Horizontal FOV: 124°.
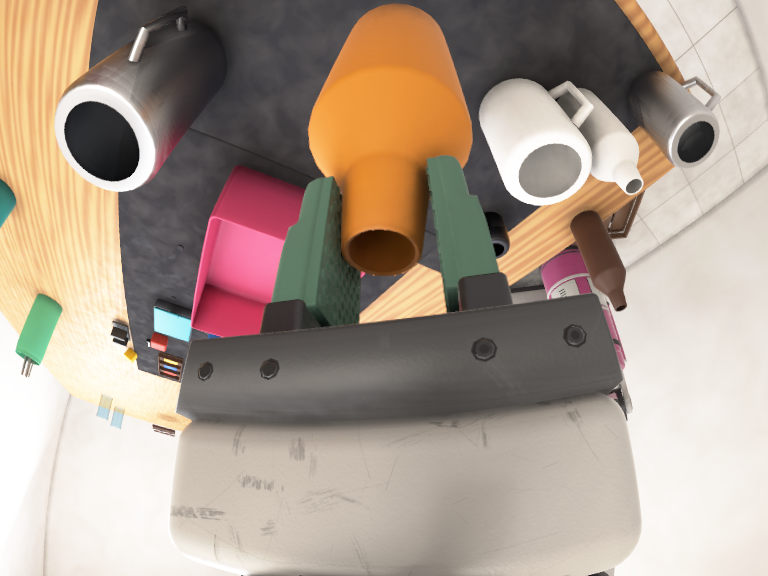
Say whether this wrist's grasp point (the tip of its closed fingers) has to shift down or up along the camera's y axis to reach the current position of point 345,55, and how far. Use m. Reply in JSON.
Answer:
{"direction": "up", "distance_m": 0.077}

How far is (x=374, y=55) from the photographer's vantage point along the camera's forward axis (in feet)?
0.393

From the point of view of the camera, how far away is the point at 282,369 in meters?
0.069

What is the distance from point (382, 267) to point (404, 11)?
17.1cm

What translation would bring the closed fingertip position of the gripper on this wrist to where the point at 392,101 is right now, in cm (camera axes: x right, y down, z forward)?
(0.0, -3.4, -1.8)

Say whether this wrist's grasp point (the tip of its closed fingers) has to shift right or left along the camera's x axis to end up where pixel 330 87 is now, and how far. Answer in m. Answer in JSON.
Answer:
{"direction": "left", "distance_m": 0.023}

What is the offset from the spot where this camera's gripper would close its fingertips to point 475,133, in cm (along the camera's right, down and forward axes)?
(11.6, -17.0, 29.2)

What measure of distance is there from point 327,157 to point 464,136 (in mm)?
54

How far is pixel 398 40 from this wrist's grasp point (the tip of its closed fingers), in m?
0.080

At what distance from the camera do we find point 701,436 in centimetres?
112.1

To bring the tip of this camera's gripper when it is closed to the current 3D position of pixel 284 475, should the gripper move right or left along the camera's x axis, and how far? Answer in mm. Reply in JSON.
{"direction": "left", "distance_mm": 20}

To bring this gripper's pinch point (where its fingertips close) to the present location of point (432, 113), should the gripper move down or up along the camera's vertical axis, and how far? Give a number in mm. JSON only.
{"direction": "up", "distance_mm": 31}

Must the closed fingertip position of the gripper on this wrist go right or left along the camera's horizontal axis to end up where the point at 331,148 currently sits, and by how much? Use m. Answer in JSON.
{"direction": "left", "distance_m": 0.022}

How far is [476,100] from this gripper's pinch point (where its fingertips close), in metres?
0.339

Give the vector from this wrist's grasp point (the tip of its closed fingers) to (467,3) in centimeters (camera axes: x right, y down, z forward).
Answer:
(8.5, -26.8, 15.2)

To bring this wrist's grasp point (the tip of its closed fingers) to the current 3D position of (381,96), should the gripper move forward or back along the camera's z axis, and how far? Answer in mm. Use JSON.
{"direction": "back", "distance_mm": 17}

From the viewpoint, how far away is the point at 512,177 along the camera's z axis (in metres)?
0.323

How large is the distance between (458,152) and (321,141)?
0.053 m

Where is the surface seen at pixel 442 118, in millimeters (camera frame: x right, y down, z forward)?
(21, -61, 116)

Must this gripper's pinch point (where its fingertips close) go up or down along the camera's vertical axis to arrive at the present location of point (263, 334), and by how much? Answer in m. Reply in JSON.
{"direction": "down", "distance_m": 0.041}
